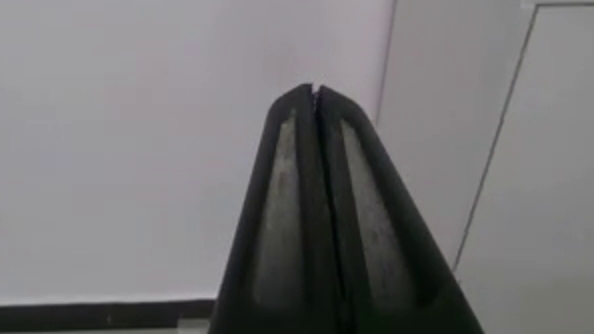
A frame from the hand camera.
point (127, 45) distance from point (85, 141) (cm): 17.0
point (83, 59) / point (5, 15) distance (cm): 10.3
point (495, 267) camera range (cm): 63.9
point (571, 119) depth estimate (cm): 51.0
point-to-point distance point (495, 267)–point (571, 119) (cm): 18.5
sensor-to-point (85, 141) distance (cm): 88.6
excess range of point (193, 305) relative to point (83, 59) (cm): 35.0
